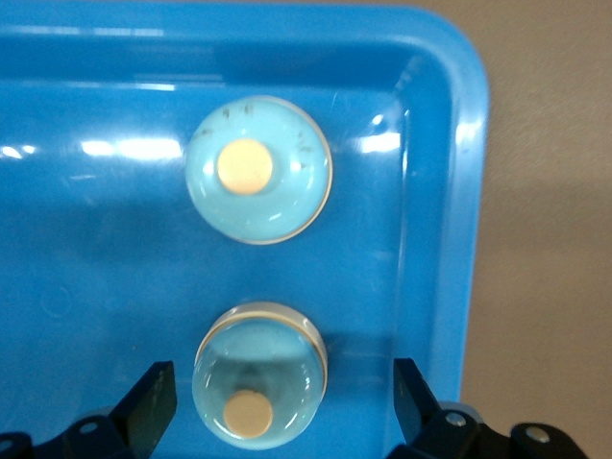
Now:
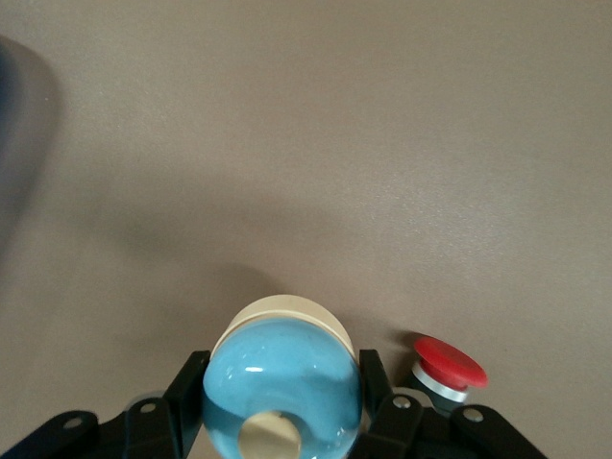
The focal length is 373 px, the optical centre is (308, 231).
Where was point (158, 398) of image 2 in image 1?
on the gripper
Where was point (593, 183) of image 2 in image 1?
out of view
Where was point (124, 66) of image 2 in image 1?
[560, 15]
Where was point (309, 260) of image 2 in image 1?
out of view
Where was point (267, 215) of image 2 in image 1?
out of view
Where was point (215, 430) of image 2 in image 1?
moved
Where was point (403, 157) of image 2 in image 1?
out of view
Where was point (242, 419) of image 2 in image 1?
moved
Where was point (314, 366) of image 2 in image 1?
moved
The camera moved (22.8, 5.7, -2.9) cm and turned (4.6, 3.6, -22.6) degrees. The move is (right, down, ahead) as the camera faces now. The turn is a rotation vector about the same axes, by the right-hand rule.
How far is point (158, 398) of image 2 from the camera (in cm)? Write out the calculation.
Match in image 1: it moves with the camera, so can't triangulate
Depth by eye ≈ 11.6 cm
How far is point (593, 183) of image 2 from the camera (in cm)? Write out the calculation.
Match in image 1: out of view, so can't triangulate
Depth by eye ≈ 20.2 cm
